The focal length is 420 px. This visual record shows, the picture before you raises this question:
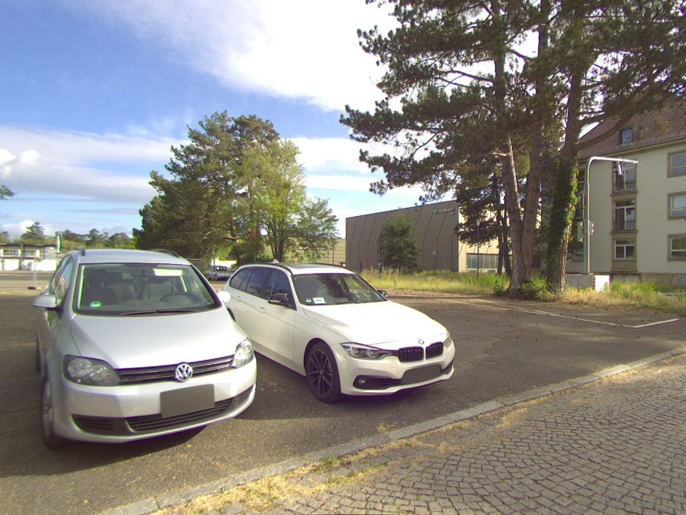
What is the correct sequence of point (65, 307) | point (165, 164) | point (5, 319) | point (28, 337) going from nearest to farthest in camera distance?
point (65, 307)
point (28, 337)
point (5, 319)
point (165, 164)

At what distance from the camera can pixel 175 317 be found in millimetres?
3898

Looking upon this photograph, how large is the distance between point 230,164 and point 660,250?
134 ft

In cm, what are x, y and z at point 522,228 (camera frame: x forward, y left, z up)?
(1726, -740, 117)

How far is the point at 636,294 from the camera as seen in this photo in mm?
15988

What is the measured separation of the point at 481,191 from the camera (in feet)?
159

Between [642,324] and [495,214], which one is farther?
[495,214]

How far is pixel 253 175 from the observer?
40.6 m

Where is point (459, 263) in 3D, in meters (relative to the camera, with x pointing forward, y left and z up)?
(56.33, -15.69, -0.78)

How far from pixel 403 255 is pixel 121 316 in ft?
149

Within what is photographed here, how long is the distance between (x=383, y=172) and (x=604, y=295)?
9.38 m

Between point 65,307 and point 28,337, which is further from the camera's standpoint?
point 28,337

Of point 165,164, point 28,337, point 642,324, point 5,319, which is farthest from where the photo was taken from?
point 165,164

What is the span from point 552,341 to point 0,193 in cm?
1518

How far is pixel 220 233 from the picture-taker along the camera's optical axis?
1971 inches

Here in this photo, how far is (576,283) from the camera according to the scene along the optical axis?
18.5 m

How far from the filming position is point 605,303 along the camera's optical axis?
14.0 metres

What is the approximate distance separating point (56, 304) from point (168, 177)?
4525 centimetres

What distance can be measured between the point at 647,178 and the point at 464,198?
631 inches

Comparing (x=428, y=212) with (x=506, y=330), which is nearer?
(x=506, y=330)

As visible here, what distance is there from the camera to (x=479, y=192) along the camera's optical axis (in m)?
42.1

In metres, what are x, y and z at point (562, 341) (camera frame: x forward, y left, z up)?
(7.86, -4.15, -1.52)

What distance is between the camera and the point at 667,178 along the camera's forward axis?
3622 centimetres
